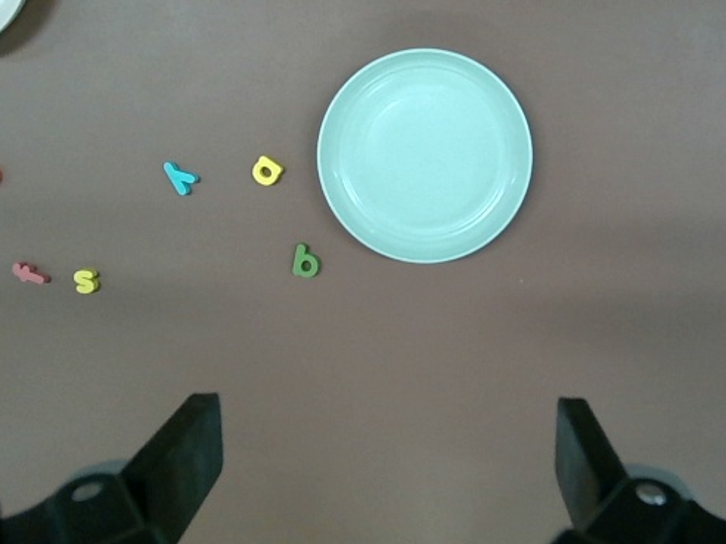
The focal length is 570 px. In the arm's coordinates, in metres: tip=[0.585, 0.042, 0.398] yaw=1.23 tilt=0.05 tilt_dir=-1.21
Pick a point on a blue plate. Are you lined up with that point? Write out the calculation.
Blue plate: at (425, 145)
Where the gripper would land: (431, 204)
Error right in the picture: about -0.004 m
Error up in the picture: about 0.057 m
Picture right, in the arm's axes = (cos(yaw), sin(yaw)) = (cos(1.23), sin(1.23)) = (0.334, 0.942)
Picture up, in the arm's axes = (-sin(yaw), cos(yaw)) = (-0.942, 0.334)
Move = error right * picture right + error up * picture up = -0.004 * (0.334, 0.942) + 0.057 * (-0.942, 0.334) = (-0.055, 0.015) m
New position = tip + move = (0.585, 0.042) + (-0.055, 0.015) = (0.530, 0.057) m
Distance to move = sqrt((-0.055)^2 + 0.015^2) = 0.057 m
Lined up (within 0.02 m)? 0.057 >= 0.02, so no
